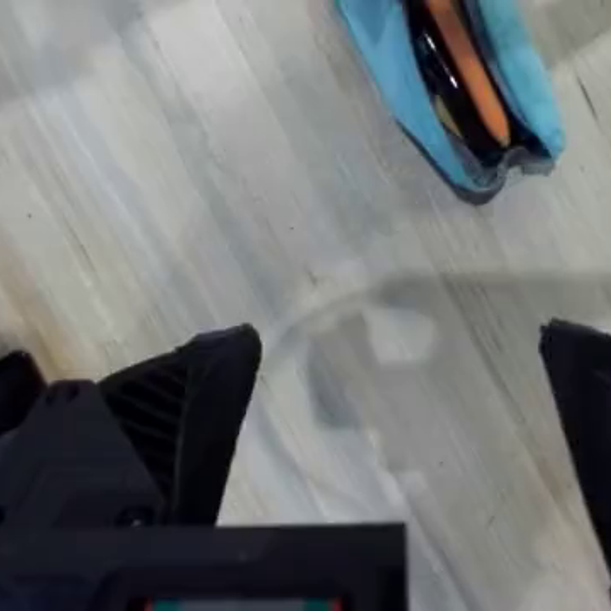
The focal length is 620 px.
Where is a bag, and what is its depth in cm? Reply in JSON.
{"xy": [516, 77], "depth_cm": 31.5}
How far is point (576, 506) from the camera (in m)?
0.418
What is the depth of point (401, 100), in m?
0.322
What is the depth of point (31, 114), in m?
0.409
